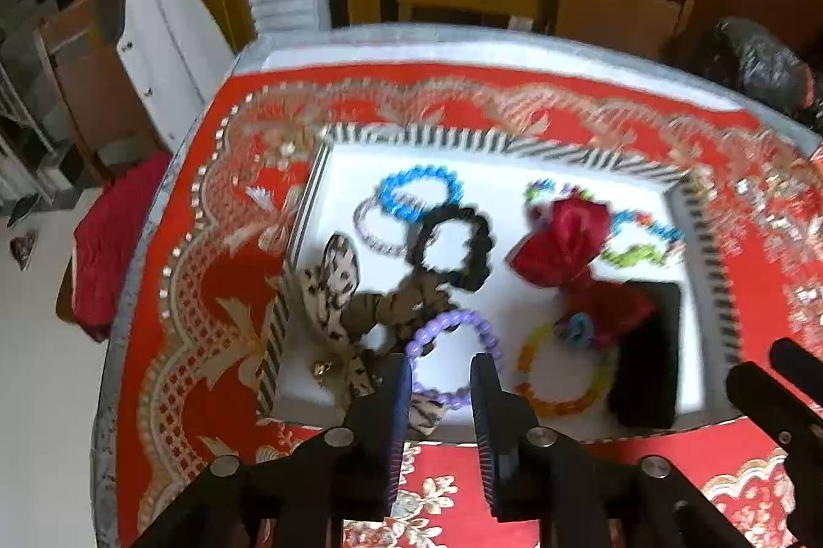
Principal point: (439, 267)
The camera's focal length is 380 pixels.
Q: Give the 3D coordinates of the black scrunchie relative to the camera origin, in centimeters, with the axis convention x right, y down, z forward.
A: (2.2, 0.3, 26.5)
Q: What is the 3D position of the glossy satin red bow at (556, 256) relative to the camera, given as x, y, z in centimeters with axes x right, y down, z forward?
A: (8.2, -0.9, 26.5)
